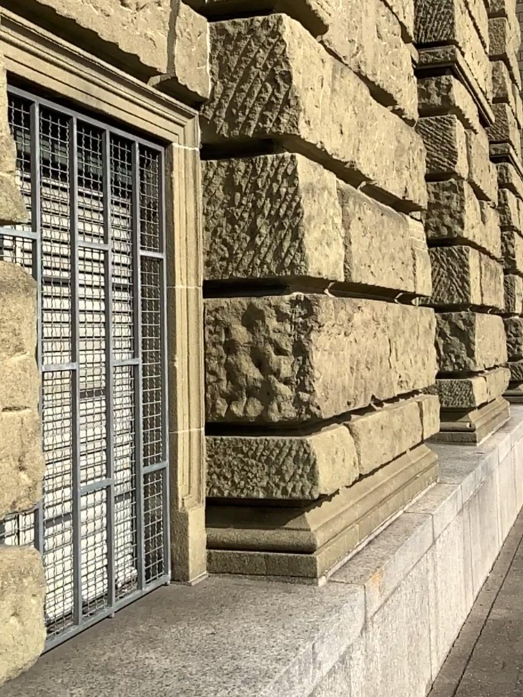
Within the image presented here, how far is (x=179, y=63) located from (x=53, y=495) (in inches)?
59.6

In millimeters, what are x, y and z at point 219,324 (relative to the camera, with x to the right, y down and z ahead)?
(-146, -86, 3390)

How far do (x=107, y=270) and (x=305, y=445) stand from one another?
0.91 meters

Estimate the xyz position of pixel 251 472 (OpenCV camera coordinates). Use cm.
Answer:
(-3, 43, 341)

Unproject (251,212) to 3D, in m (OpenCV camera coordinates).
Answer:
(-0.04, -0.49, 3.43)

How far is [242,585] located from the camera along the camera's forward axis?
10.6 feet

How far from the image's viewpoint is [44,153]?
2.78m

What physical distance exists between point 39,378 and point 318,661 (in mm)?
1129

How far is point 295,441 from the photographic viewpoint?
3369 millimetres

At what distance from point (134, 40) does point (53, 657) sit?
1826 millimetres

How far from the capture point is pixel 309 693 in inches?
107

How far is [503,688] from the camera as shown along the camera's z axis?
4135 mm

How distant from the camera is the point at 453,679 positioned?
4264 millimetres

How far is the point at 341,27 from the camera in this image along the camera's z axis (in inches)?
160

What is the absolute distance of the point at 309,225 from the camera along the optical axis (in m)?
3.50

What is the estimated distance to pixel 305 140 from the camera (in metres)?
3.55

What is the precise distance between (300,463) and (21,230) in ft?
4.13
